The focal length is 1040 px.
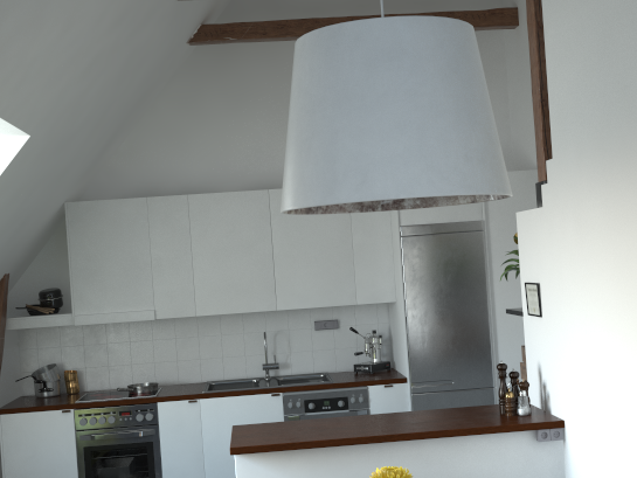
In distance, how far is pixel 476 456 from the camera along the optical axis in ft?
17.1

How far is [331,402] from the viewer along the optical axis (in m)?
7.43

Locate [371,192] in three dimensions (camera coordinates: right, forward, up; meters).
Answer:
(0.14, 2.80, 0.13)

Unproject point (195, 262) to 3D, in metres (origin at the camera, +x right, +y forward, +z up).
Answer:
(-0.91, 7.68, -0.17)

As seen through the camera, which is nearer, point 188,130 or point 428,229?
point 428,229

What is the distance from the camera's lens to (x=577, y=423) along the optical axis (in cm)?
496

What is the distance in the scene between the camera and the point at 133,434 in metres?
7.29

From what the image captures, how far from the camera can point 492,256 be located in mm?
7541

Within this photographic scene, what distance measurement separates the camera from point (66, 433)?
288 inches

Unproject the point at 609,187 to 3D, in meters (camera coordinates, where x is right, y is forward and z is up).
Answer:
(1.22, 4.33, 0.21)

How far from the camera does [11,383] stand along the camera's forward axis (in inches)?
316

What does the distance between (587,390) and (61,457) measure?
13.3 ft

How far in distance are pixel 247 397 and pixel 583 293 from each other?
3278 millimetres

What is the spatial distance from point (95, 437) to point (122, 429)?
0.19 metres

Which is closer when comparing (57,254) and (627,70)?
(627,70)

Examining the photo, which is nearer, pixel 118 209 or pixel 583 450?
pixel 583 450

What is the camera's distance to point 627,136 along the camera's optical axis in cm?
410

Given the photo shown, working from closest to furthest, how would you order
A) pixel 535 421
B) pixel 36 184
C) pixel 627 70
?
pixel 627 70
pixel 535 421
pixel 36 184

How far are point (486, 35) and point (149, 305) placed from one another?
11.2 feet

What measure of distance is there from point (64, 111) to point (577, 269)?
3011 mm

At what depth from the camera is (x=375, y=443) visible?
516cm

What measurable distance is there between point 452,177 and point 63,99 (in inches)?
137

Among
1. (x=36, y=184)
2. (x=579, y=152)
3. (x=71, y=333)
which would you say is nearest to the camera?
(x=579, y=152)
